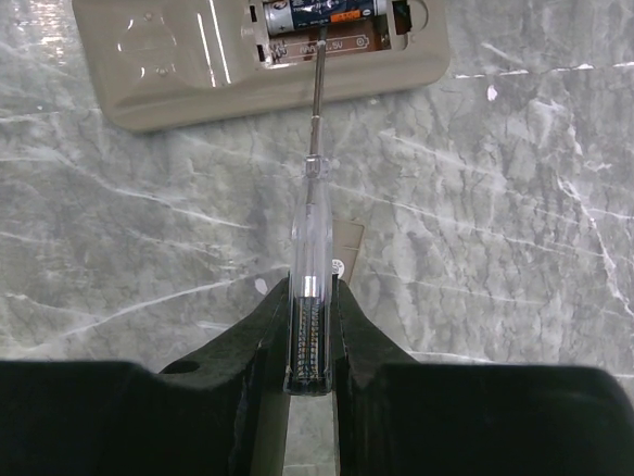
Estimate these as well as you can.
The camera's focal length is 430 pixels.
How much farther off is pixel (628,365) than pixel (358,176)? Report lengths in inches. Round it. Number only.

4

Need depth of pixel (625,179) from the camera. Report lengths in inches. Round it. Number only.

10

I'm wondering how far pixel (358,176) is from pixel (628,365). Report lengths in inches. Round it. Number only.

10

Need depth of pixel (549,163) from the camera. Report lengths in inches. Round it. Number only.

9

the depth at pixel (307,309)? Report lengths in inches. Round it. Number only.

5

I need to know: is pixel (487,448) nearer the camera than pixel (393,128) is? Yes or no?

yes

